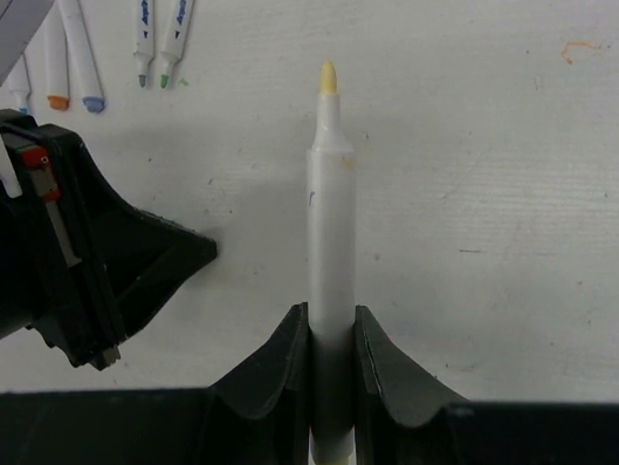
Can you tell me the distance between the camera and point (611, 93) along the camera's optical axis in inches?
8.12

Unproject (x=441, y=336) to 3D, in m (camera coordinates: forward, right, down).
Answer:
(0.229, 0.067, 0.053)

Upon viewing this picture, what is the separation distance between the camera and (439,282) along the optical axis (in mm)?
232

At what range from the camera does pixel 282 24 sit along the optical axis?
0.906 feet

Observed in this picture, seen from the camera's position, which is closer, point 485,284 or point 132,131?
point 485,284

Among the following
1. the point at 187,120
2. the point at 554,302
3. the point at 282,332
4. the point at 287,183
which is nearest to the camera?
the point at 282,332

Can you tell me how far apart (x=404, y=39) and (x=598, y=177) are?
12.1cm

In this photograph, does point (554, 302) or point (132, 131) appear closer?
point (554, 302)

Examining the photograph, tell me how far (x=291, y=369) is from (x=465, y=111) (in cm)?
18.4

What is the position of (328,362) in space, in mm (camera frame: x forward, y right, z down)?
(118, 5, 34)

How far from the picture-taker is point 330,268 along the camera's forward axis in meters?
0.11

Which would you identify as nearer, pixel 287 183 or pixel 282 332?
pixel 282 332

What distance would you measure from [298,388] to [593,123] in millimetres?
198

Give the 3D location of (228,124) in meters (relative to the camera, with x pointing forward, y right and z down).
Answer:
(0.287, -0.049, -0.066)

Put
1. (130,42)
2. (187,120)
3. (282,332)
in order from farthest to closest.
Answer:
(130,42)
(187,120)
(282,332)

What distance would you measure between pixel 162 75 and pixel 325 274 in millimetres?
239

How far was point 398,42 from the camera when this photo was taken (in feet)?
0.81

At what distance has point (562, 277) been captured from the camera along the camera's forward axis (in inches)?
8.24

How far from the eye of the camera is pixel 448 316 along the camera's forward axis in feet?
0.75

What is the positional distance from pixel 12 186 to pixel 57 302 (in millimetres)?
47

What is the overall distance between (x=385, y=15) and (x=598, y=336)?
196 millimetres

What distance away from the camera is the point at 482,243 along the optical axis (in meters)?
0.22

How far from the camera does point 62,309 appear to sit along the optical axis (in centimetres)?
18.3
